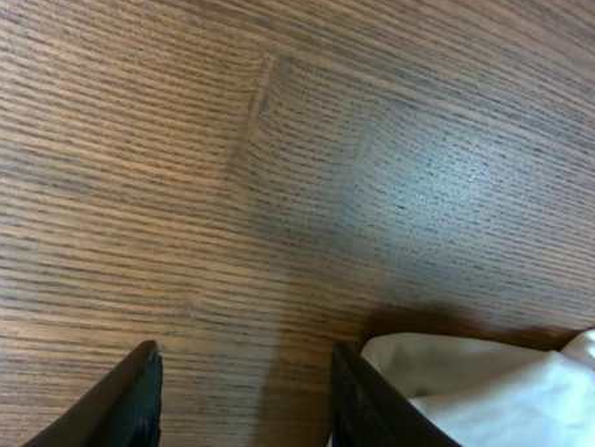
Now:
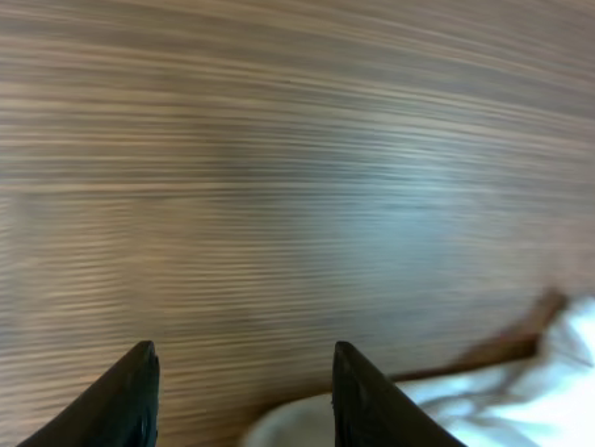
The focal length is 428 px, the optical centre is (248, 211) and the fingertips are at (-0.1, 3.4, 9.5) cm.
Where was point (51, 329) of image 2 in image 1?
[261, 214]
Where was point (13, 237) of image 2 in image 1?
[260, 100]
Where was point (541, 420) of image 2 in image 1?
out of view
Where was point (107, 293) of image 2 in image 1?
[323, 194]
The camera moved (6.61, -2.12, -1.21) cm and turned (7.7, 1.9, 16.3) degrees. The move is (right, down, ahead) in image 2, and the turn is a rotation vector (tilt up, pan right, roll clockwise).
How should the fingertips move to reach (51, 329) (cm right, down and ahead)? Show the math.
Match in image 1: (261, 214)
Lens distortion: small
Without the rotation = (261, 214) rotated by (-7.7, -1.9, -16.3) degrees = (256, 269)
Parallax in x = 256 - 51 = 205 px
Pixels from centre = 256 - 248 = 8 px
Depth = (focal length * move right - pixels from centre * move ahead) / parallax = (428 * 6.61 - 8 * (-1.21)) / 205 = (2829.08 - (-9.68)) / 205 = 2838.76 / 205 = 13.8 cm
Right of the camera = (x - centre x) * depth / focal length = (51 - 248) * 13.8 / 428 = -6.4 cm
Down from the camera = (y - centre y) * depth / focal length = (329 - 211) * 13.8 / 428 = 3.8 cm
Offset = (right, down, depth) - fingertips = (-6.4, 3.8, 13.8) - (-0.1, 3.4, 9.5) = (-6.3, 0.4, 4.3) cm
Between the fingers? no
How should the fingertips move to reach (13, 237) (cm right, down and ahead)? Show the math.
Match in image 1: (260, 100)
Lens distortion: small
Without the rotation = (260, 100) rotated by (-7.7, -1.9, -16.3) degrees = (223, 162)
Parallax in x = 223 - 13 = 210 px
Pixels from centre = 223 - 248 = -25 px
Depth = (focal length * move right - pixels from centre * move ahead) / parallax = (428 * 6.61 - (-25) * (-1.21)) / 210 = (2829.08 - 30.25) / 210 = 2798.83 / 210 = 13.3 cm
Right of the camera = (x - centre x) * depth / focal length = (13 - 248) * 13.3 / 428 = -7.3 cm
Down from the camera = (y - centre y) * depth / focal length = (237 - 211) * 13.3 / 428 = 0.8 cm
Offset = (right, down, depth) - fingertips = (-7.3, 0.8, 13.3) - (-0.1, 3.4, 9.5) = (-7.2, -2.6, 3.8) cm
Between the fingers? no
